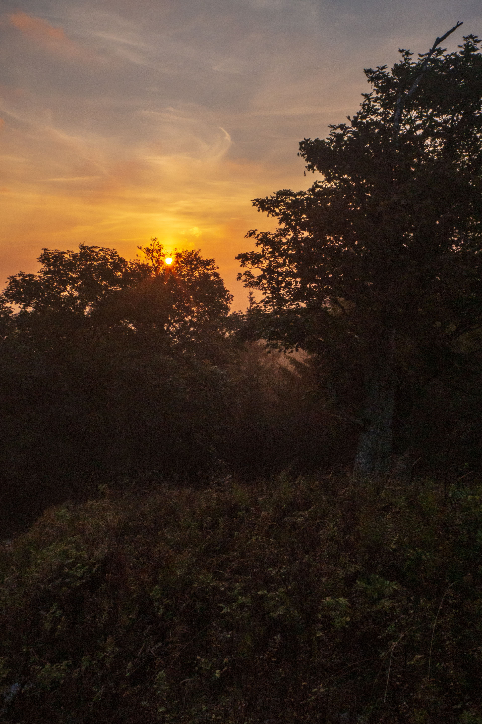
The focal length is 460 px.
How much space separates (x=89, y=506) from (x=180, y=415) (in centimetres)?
1142

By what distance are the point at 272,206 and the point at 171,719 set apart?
55.8 feet

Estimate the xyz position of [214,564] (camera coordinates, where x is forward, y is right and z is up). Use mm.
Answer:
(7047, -411, -3102)

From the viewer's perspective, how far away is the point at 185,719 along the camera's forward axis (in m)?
4.48

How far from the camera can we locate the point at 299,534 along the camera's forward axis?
24.2 ft

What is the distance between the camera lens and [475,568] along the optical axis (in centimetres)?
560

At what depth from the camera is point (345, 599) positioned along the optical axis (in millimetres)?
5395

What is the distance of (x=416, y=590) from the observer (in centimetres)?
555

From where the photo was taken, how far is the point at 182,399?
2241cm

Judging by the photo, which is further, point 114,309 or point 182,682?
point 114,309

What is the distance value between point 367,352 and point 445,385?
8235mm

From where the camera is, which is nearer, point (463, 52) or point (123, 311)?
point (463, 52)

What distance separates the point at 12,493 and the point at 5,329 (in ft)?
25.2

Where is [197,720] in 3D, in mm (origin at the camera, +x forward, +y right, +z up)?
(4402, -420, -3437)

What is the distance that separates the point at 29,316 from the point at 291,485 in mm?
18384

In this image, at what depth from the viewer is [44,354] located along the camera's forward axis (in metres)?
22.5

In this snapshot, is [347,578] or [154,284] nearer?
[347,578]

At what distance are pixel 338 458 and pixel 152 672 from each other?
20198mm

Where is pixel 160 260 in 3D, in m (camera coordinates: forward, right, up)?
(30.94, -5.43, 6.81)

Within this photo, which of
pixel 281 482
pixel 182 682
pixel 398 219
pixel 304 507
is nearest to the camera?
pixel 182 682

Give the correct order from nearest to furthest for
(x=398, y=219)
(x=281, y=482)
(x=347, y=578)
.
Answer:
(x=347, y=578) → (x=281, y=482) → (x=398, y=219)

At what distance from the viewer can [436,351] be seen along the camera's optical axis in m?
18.0

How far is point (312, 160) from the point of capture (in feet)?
61.2
